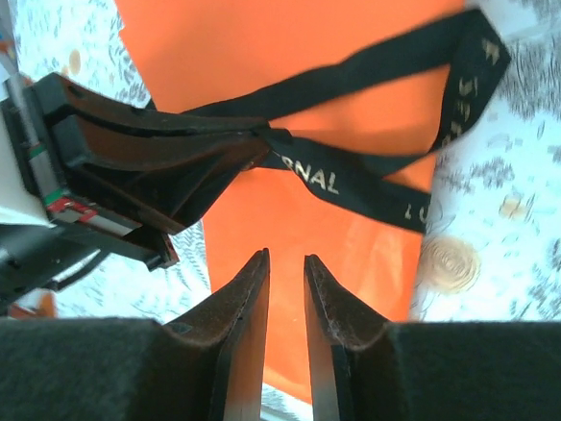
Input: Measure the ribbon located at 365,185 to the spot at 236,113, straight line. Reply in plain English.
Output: The ribbon located at 365,185 and the spot at 236,113 sit about 13 centimeters from each other.
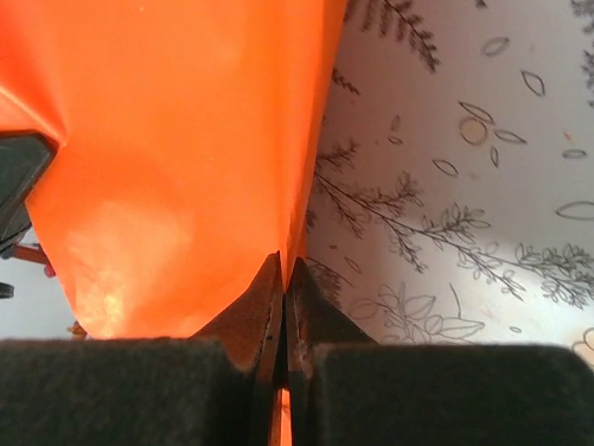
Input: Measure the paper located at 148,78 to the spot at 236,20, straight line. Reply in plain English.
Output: The paper located at 148,78 and the spot at 236,20 sit about 5 centimeters from each other.
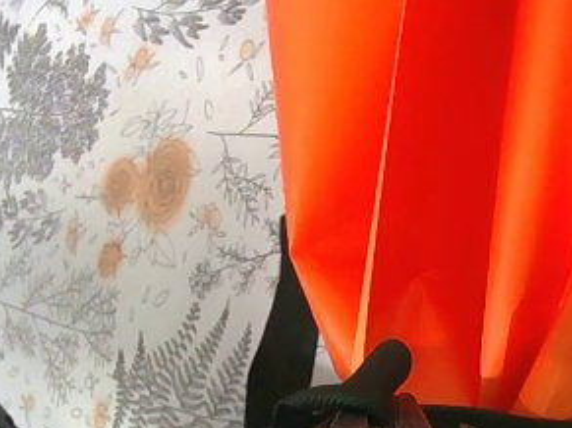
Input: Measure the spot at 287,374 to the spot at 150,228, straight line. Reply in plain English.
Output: The spot at 287,374 and the spot at 150,228 sit about 13 centimeters from each other.
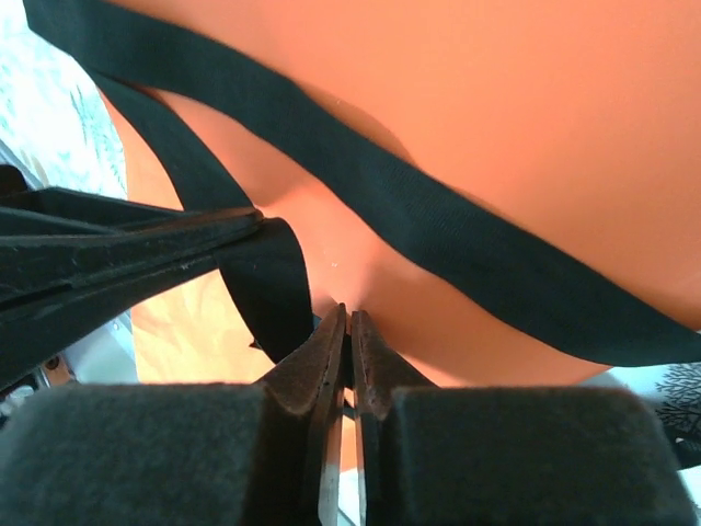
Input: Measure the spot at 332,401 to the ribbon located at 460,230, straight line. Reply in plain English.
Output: The spot at 332,401 and the ribbon located at 460,230 sit about 6 centimeters from each other.
